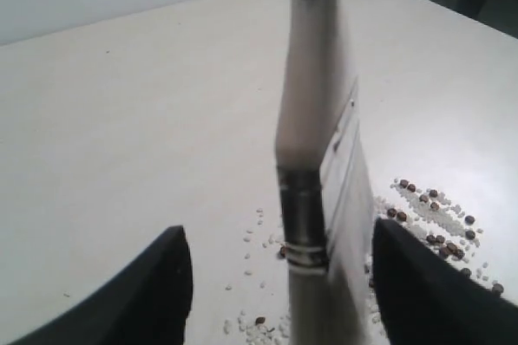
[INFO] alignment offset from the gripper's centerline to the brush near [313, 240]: right: 0.7 cm and up: 1.6 cm
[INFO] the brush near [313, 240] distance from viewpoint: 9.7 cm
